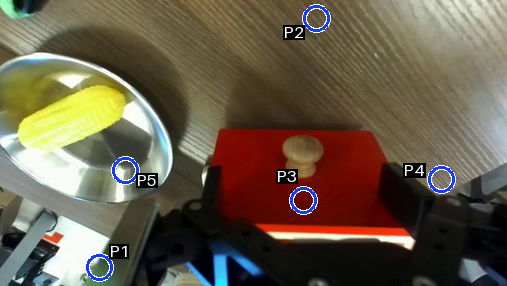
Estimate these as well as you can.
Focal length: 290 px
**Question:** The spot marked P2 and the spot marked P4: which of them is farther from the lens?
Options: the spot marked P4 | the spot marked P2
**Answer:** the spot marked P4

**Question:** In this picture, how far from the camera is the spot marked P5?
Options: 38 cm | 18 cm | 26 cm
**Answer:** 26 cm

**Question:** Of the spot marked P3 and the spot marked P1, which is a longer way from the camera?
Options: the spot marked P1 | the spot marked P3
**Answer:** the spot marked P3

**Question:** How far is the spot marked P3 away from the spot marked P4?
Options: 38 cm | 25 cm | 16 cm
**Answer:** 16 cm

